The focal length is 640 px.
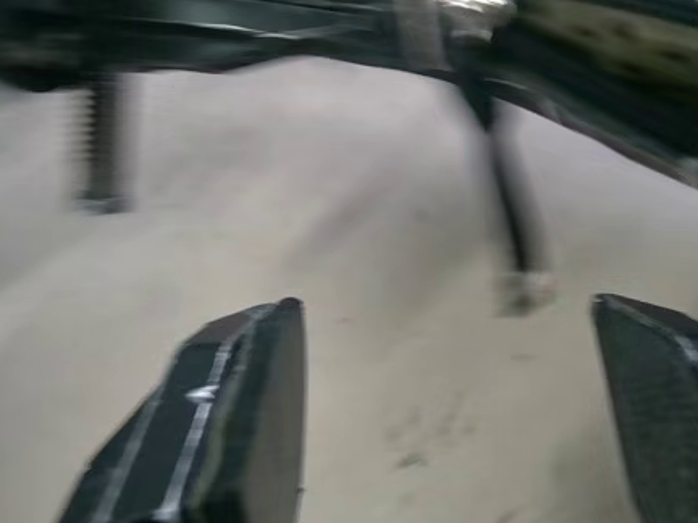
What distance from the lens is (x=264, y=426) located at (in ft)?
0.226

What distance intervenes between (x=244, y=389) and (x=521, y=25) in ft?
0.304

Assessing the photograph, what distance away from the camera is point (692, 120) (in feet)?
0.375

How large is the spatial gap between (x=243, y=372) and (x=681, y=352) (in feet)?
0.167

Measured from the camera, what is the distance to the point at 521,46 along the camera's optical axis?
0.124m

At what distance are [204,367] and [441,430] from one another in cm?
10.1

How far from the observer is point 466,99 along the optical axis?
5.49 inches

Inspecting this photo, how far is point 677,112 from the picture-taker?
115mm

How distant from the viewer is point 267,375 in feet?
0.239

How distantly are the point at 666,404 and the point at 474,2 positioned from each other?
0.082m

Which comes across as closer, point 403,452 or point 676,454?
point 676,454

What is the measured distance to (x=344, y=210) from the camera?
8.12 inches

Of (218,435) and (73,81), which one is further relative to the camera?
(73,81)

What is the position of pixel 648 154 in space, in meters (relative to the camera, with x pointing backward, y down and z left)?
(-0.119, -0.021, -0.057)

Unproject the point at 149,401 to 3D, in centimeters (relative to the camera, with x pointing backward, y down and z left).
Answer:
(-7.0, 1.5, 2.1)

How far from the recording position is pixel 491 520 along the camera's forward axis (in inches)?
5.92
